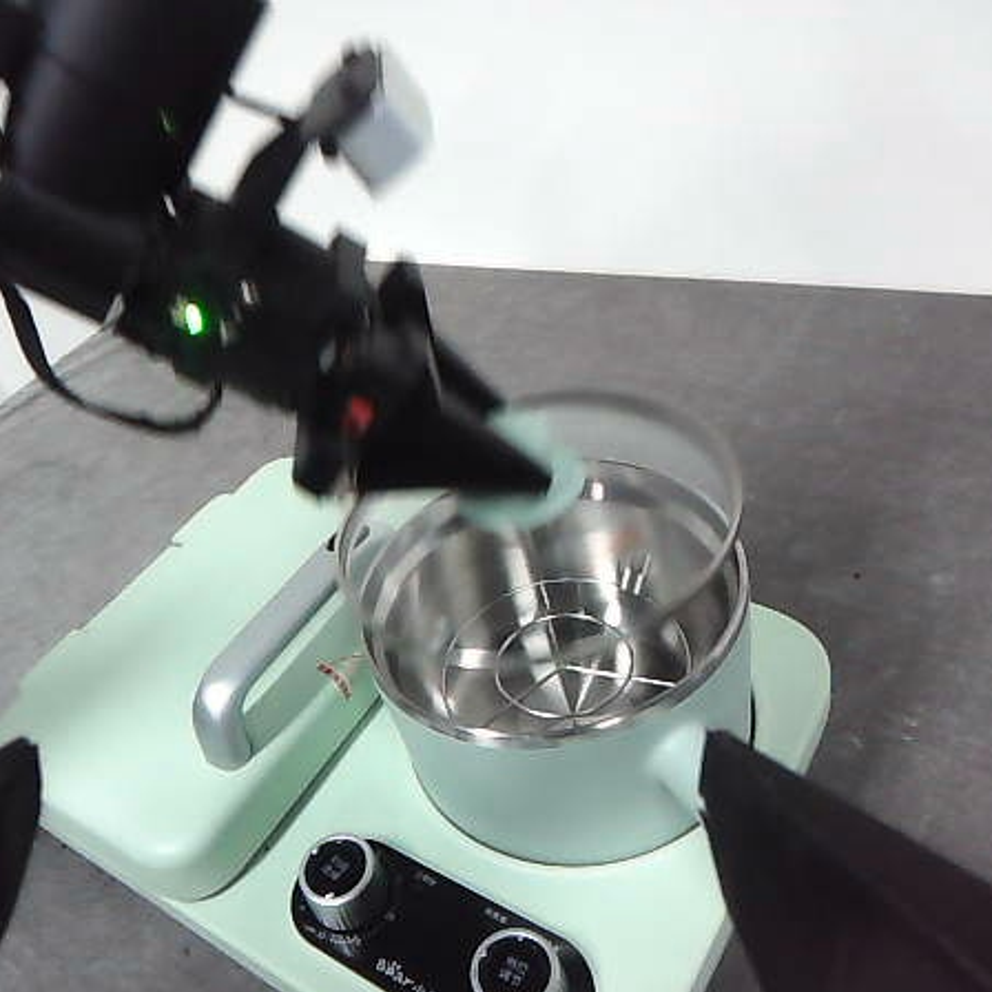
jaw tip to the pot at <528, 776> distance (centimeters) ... 25
